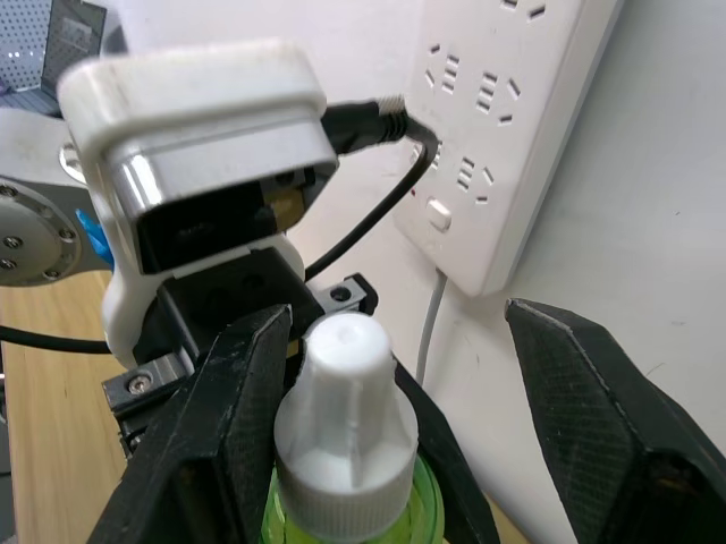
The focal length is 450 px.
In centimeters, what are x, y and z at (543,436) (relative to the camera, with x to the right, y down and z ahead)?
(3.4, 3.2, 8.4)

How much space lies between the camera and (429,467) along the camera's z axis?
0.107 m

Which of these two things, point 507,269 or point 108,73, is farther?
point 507,269

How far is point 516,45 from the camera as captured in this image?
6.94 inches

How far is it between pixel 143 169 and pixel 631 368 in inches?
3.52

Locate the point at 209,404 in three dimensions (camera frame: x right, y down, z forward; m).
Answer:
(-0.024, 0.020, 0.065)

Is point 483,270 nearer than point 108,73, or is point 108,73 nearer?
point 108,73

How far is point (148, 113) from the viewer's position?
7.9 cm

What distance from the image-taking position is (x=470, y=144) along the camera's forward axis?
21.6 centimetres

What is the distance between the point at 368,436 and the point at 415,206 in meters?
0.202

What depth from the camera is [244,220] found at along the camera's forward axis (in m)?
0.106

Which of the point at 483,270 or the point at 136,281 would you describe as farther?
the point at 483,270

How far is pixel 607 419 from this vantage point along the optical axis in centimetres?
6.5

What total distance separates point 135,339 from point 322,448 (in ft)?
0.291

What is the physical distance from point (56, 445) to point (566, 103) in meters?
0.444

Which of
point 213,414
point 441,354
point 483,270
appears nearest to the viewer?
point 213,414

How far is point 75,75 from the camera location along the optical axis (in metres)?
0.078

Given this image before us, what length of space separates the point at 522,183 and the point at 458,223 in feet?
0.155

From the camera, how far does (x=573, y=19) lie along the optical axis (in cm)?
15.4

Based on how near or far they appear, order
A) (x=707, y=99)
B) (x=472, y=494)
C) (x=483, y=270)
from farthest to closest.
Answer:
(x=483, y=270), (x=707, y=99), (x=472, y=494)

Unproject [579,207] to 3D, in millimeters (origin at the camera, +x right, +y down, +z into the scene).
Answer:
(105, -32, 219)

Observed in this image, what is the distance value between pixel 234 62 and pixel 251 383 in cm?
6.3

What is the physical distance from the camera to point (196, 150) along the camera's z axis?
0.272ft
